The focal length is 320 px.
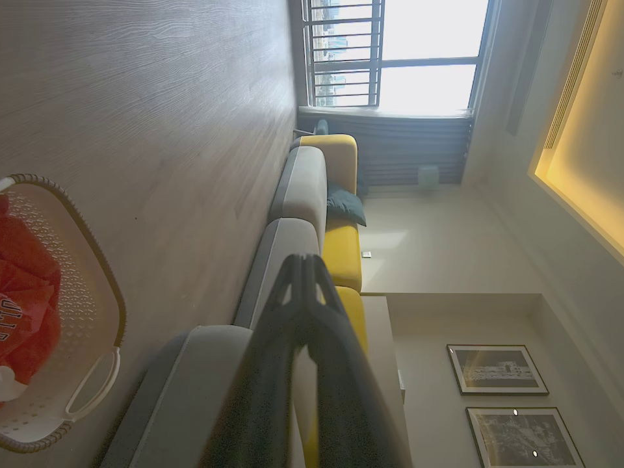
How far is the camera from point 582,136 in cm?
289.0

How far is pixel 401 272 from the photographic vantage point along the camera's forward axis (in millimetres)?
2951

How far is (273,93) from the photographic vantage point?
237.3cm

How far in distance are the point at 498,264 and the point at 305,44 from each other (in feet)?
10.21

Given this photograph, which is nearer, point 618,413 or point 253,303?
point 253,303

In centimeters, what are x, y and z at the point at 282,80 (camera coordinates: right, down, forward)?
(-26.7, -136.2, 276.6)

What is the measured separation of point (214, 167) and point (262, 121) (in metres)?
0.90

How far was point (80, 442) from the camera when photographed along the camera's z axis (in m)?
0.60

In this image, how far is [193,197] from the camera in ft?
3.56

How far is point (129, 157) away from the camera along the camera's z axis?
75.4 cm

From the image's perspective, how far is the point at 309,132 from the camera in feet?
11.49

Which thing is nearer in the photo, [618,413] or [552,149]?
[618,413]

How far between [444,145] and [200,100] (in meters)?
3.69

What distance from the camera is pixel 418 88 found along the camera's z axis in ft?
13.38

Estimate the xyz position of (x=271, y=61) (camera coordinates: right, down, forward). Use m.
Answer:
(-0.310, -1.305, 2.343)

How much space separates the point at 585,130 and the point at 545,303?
64.70 inches

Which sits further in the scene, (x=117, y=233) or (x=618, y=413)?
(x=618, y=413)

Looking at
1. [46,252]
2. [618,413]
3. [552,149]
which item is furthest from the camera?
[552,149]

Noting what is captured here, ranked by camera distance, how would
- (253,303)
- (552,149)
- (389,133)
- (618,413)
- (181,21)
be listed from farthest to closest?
(389,133), (552,149), (618,413), (253,303), (181,21)

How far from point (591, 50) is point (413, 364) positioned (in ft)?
10.56

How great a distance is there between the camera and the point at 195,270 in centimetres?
109.1

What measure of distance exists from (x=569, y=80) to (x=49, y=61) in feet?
12.80

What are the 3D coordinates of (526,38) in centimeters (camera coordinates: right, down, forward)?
(242.2, -221.3, 342.8)
